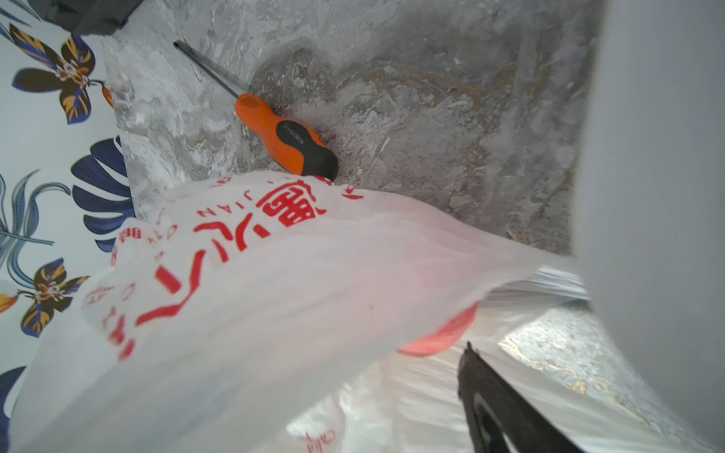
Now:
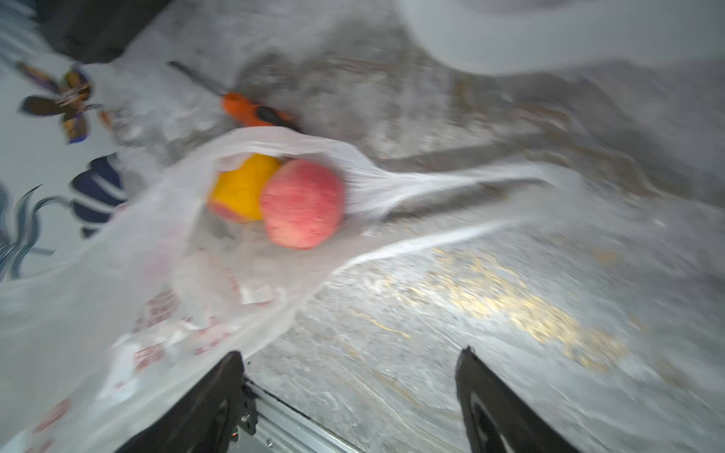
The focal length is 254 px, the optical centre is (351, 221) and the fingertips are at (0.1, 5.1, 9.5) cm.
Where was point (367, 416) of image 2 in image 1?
out of view
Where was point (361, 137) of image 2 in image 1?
[422, 181]
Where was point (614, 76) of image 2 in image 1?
out of view
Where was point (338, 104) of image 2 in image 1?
[392, 131]
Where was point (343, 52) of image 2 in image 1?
[405, 59]
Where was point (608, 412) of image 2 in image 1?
out of view
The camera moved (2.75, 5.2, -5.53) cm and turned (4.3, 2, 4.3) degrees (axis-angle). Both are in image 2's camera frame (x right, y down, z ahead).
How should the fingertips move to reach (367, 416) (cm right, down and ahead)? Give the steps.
Match in image 1: out of view, so can't triangulate
Estimated depth ≈ 26.8 cm
Right of the camera ≈ 1.8 cm
Down from the camera ≈ 19.2 cm
Offset = (right, down, depth) - fingertips = (1.8, 19.2, 26.8) - (0.1, 5.1, 9.5) = (1.7, 14.1, 17.3) cm
Between the fingers? no
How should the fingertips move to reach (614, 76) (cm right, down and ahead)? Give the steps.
Match in image 1: out of view, so can't triangulate
Estimated depth ≈ 13.5 cm
Right of the camera ≈ 14.0 cm
Down from the camera ≈ -7.2 cm
Offset = (right, down, depth) - fingertips = (14.0, -7.2, 13.5) - (0.1, 5.1, 9.5) = (13.9, -12.3, 4.0) cm
Between the fingers? no
